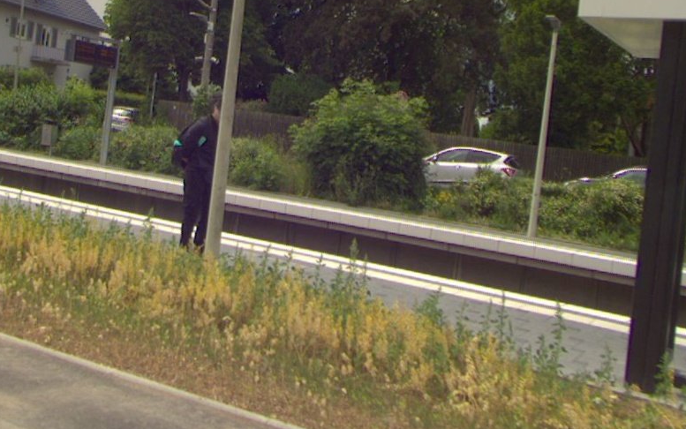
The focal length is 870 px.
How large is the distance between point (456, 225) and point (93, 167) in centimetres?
903

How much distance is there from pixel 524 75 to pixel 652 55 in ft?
63.7

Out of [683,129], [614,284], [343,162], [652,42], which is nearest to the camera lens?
[683,129]

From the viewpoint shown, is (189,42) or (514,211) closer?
(514,211)

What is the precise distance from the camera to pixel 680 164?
6.06 metres

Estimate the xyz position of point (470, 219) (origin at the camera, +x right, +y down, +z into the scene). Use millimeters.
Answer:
(2605, 62, 19455)

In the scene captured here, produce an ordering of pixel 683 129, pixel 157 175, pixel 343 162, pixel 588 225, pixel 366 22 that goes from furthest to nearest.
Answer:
pixel 366 22 > pixel 157 175 > pixel 343 162 > pixel 588 225 > pixel 683 129

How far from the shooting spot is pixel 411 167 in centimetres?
2086

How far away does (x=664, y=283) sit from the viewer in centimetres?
616

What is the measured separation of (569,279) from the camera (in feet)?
52.9

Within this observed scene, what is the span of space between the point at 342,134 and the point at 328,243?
356 centimetres

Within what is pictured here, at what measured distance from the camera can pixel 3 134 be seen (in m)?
25.3

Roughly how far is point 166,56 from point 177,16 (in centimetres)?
170

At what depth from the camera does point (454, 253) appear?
16.9 meters

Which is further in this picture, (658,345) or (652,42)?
(652,42)

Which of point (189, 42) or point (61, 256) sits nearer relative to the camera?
point (61, 256)

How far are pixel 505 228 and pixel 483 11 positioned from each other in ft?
59.9

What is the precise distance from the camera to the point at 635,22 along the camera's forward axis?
6.19m

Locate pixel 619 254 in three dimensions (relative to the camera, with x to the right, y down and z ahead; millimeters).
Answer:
(4811, 637, 16926)

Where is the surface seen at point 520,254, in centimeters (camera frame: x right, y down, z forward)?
(291, 62, 1571)

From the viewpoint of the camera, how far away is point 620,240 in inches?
714

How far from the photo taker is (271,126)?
3325 centimetres

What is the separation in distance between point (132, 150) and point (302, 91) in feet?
35.6
